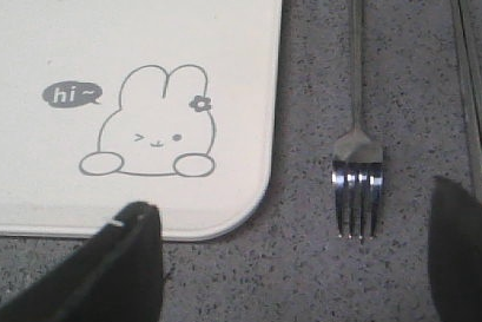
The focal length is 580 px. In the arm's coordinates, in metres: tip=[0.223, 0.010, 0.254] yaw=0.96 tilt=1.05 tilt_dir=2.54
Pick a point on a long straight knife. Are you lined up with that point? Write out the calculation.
Long straight knife: pixel (471, 87)
Spot straight below the gripper: below the picture
Gap right in the picture ≈ 0.090 m
Gap up in the picture ≈ 0.145 m
Picture right, in the arm's axes = (cos(yaw), sin(yaw)) = (cos(0.96), sin(0.96)) = (0.574, 0.819)
Picture up, in the arm's axes = (-sin(yaw), cos(yaw)) = (-0.819, 0.574)
Move = gap right * picture right + gap up * picture up = 0.090 * (0.574, 0.819) + 0.145 * (-0.819, 0.574) = (-0.067, 0.157) m
Goal = tip + move = (0.223, 0.010) + (-0.067, 0.157) = (0.156, 0.167) m
Length of the move = sqrt((-0.067)^2 + 0.157^2) = 0.171 m
Lined up (within 0.02 m)? 0.171 >= 0.02, so no
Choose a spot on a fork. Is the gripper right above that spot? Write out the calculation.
Fork: pixel (357, 131)
Spot straight below the gripper: below the picture
Gap right in the picture ≈ 0.027 m
Gap up in the picture ≈ 0.119 m
Picture right, in the arm's axes = (cos(yaw), sin(yaw)) = (cos(0.96), sin(0.96)) = (0.574, 0.819)
Picture up, in the arm's axes = (-sin(yaw), cos(yaw)) = (-0.819, 0.574)
Move = gap right * picture right + gap up * picture up = 0.027 * (0.574, 0.819) + 0.119 * (-0.819, 0.574) = (-0.082, 0.090) m
Goal = tip + move = (0.223, 0.010) + (-0.082, 0.090) = (0.141, 0.100) m
Length of the move = sqrt((-0.082)^2 + 0.090^2) = 0.122 m
Lined up (within 0.02 m)? 0.122 >= 0.02, so no
